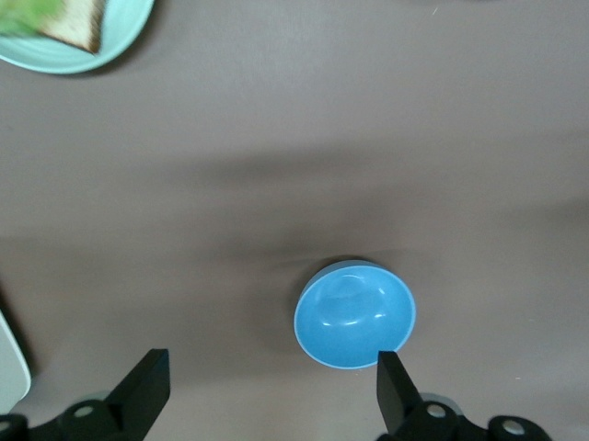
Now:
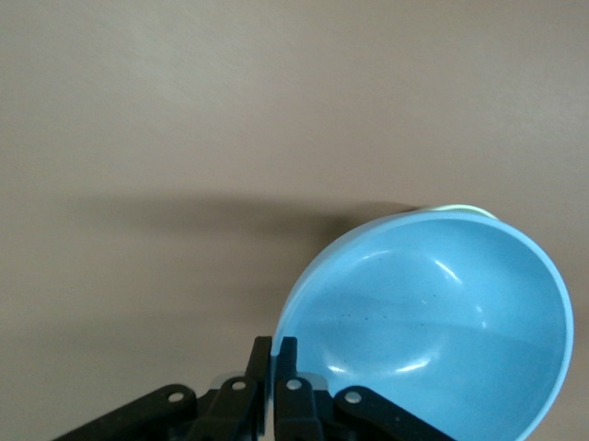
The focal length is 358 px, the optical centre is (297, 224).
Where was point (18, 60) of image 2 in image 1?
[414, 122]
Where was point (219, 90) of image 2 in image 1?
[545, 109]
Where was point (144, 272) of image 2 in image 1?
[483, 251]
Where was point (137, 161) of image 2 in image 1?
[484, 173]
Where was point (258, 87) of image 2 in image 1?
[575, 99]
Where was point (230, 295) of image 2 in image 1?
[542, 259]
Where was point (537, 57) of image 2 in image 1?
out of view
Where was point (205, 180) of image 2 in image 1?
[530, 177]
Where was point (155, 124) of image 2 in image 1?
[498, 144]
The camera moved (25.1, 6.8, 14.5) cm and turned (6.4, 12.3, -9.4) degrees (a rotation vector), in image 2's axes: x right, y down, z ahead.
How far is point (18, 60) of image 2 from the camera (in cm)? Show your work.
Same point in image 1: (414, 122)
Lens distortion: small
Without the rotation = (414, 122) rotated by (-6.4, -12.3, 9.4) degrees = (343, 181)
Disparity in x = 343 - 18 = 325 px
Pixels from centre = 343 - 297 = 46 px
Depth = (focal length · move right - pixels from centre · move ahead) / disparity = (358 · 25.1 - 46 · 14.5) / 325 = (8985.8 - 667) / 325 = 8318.8 / 325 = 25.6 cm
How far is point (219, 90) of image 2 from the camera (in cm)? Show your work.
Same point in image 1: (545, 109)
Lens distortion: small
Without the rotation = (545, 109) rotated by (-6.4, -12.3, 9.4) degrees = (451, 192)
Disparity in x = 451 - 219 = 232 px
Pixels from centre = 451 - 297 = 154 px
Depth = (focal length · move right - pixels from centre · move ahead) / disparity = (358 · 25.1 - 154 · 14.5) / 232 = (8985.8 - 2233) / 232 = 6752.8 / 232 = 29.1 cm
